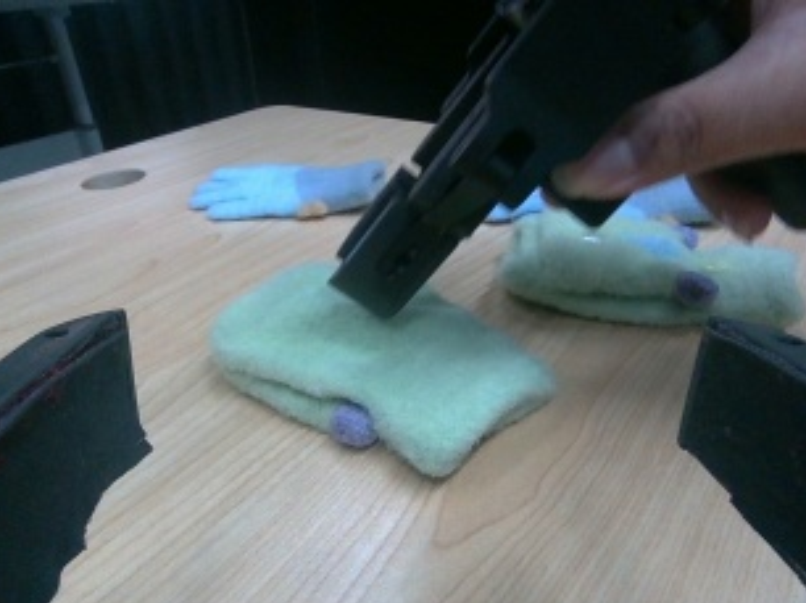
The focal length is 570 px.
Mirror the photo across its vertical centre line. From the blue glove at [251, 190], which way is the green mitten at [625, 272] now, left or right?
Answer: left
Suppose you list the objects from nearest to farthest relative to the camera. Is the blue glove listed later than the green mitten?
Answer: yes
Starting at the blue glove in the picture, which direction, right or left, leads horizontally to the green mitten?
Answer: right
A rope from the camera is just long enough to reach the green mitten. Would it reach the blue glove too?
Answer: no
